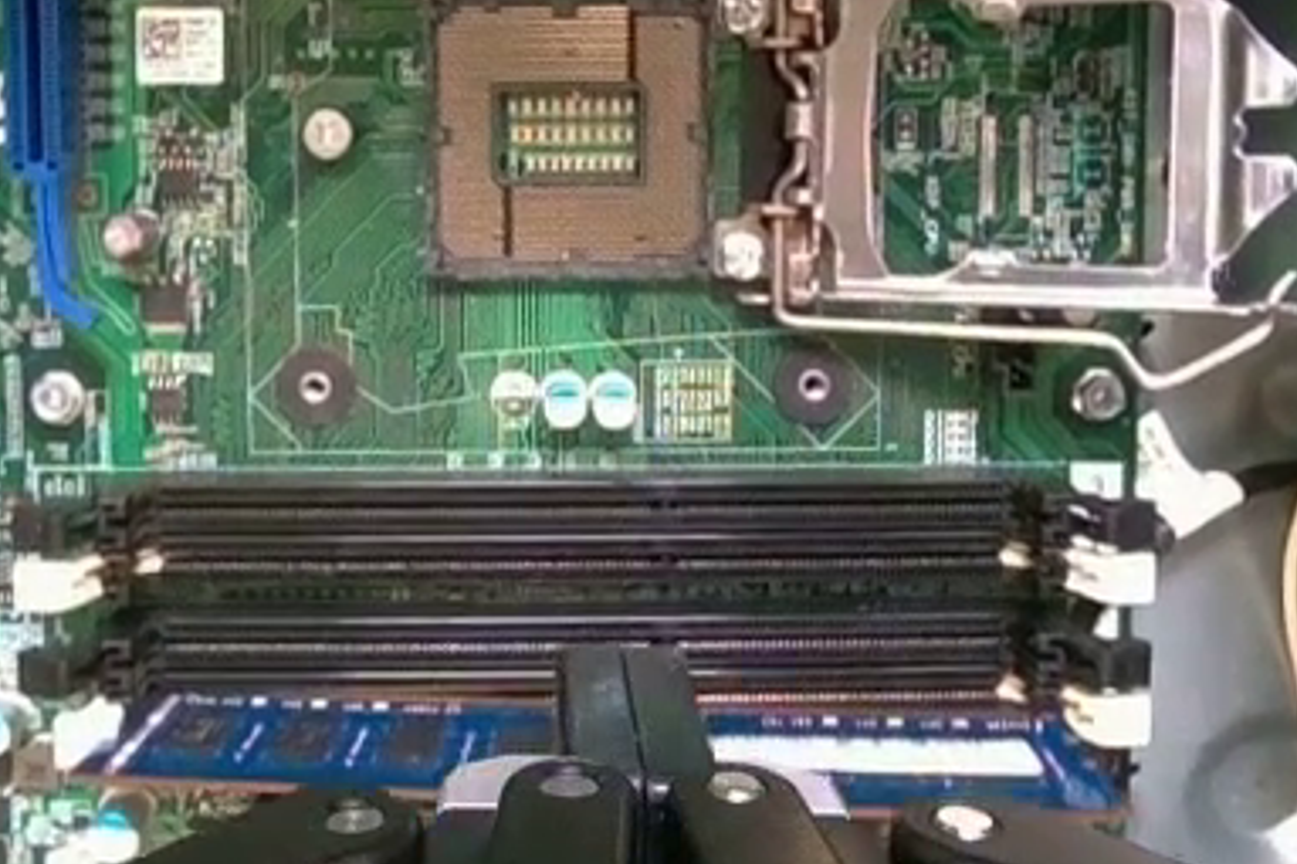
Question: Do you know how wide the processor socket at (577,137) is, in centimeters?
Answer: 4.0 cm

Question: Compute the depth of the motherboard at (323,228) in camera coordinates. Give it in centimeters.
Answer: 20.2 cm

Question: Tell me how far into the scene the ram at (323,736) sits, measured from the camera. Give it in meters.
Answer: 0.185 m

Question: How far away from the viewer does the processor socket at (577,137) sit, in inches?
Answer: 7.9 in

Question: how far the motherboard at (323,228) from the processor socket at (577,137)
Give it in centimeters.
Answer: 4.0 cm

